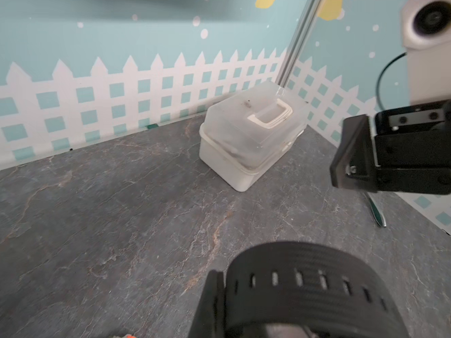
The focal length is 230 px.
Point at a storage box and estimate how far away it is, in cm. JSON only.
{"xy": [251, 128], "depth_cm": 44.3}
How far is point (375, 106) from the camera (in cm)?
70.4
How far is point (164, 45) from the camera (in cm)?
49.8
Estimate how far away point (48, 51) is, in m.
0.370
